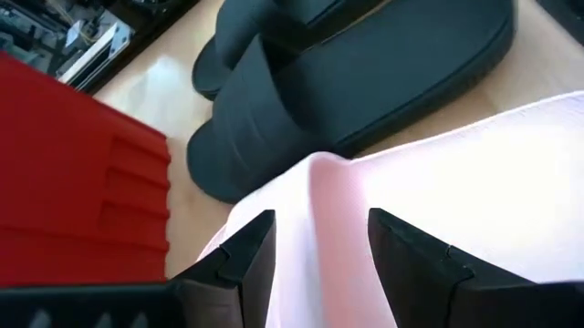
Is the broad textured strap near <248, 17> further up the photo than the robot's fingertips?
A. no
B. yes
B. yes

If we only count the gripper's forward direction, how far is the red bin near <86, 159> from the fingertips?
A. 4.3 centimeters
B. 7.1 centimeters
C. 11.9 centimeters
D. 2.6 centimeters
C. 11.9 centimeters

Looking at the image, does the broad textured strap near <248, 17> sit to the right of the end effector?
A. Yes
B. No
B. No

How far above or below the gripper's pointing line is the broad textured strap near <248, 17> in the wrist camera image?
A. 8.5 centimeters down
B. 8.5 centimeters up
B. 8.5 centimeters up

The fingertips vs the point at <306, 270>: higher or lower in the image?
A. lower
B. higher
B. higher

